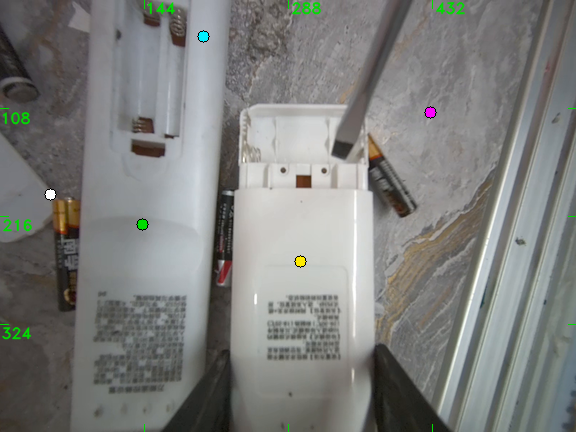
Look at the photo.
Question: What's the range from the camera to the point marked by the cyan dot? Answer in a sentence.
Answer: The camera is separated from the point marked by the cyan dot by 9.7 cm.

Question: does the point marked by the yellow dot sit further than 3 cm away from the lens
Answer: yes

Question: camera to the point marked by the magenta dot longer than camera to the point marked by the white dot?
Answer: yes

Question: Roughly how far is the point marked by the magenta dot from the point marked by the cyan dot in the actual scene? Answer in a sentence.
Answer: The actual distance between the point marked by the magenta dot and the point marked by the cyan dot is close to 12.0 cm.

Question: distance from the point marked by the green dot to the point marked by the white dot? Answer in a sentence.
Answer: A straight line from the point marked by the green dot to the point marked by the white dot would be 4.7 cm long.

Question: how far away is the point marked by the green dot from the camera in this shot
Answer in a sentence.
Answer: From where the picture was taken, the point marked by the green dot is about 9.6 cm away.

